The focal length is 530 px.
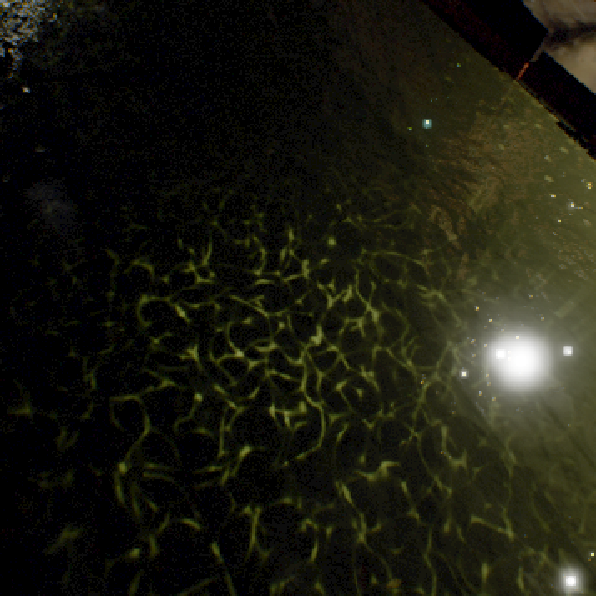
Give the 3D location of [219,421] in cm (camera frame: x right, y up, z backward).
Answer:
(-123, -193, -910)

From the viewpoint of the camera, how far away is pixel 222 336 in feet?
32.8

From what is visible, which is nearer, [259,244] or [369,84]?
[259,244]

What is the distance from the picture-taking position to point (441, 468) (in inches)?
377

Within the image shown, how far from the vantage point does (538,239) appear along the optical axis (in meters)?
10.3

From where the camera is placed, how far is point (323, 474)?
8923mm

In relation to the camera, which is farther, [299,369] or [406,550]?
[299,369]

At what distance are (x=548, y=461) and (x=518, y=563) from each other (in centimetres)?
177

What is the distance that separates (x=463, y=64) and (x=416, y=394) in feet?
22.0

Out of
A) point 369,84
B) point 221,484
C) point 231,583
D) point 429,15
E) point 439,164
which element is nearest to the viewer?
point 231,583

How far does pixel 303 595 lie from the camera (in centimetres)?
811

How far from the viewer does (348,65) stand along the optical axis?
13522mm

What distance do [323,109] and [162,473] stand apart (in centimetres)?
940

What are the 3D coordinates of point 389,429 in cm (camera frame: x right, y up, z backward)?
(163, -222, -956)

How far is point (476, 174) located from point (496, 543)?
705cm

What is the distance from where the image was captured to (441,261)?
11.5 meters

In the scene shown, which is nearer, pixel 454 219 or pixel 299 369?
pixel 299 369

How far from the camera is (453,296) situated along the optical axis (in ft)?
36.6

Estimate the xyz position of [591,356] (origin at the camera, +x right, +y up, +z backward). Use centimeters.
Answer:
(570, -109, -1023)

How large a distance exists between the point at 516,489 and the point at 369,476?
2.62 meters

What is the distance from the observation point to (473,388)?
10240 mm

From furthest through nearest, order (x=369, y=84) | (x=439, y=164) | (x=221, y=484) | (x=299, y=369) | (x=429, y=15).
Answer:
1. (x=369, y=84)
2. (x=439, y=164)
3. (x=429, y=15)
4. (x=299, y=369)
5. (x=221, y=484)

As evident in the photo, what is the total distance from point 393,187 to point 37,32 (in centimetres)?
962
